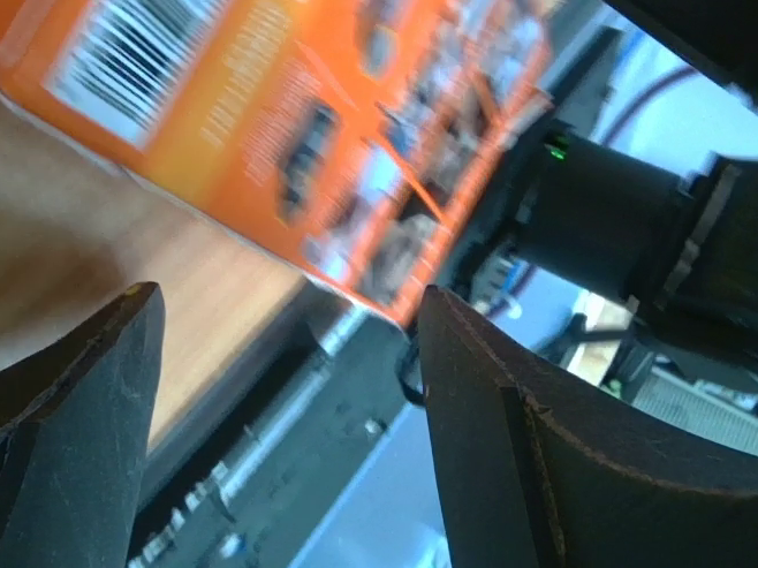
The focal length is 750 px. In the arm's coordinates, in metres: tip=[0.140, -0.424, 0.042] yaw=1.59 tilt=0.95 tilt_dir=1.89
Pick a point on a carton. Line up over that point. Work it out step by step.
Carton: pixel (240, 46)
Where the gripper would land: (184, 246)
Gap right in the picture ~ -0.011 m (measured parallel to the ground, though from here the point appears right of the landing spot)
Gap up in the picture ~ 0.058 m
Picture right, in the arm's axes = (cos(yaw), sin(yaw)) = (cos(1.59), sin(1.59)) = (-0.019, 1.000)
Picture up, in the arm's axes = (-sin(yaw), cos(yaw)) = (-1.000, -0.019)
Move = gap right * picture right + gap up * picture up = -0.011 * (-0.019, 1.000) + 0.058 * (-1.000, -0.019) = (-0.058, -0.012) m
Target = tip + move = (0.140, -0.424) + (-0.058, -0.012) = (0.082, -0.436) m
Length of the move = sqrt((-0.058)**2 + (-0.012)**2) = 0.059 m
Lined up already (within 0.02 m)? 0.059 >= 0.02, so no
